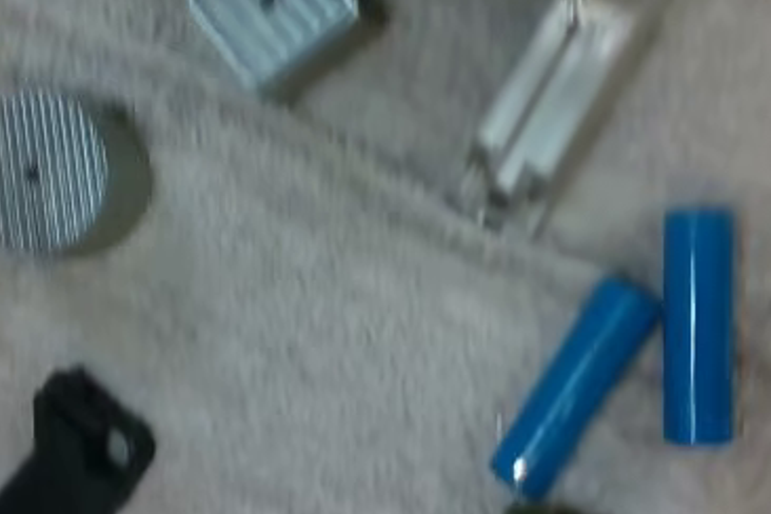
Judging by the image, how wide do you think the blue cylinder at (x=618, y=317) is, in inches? 0.7 inches
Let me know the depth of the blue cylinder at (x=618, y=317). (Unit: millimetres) 342 millimetres
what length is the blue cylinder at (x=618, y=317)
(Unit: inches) 2.5 inches
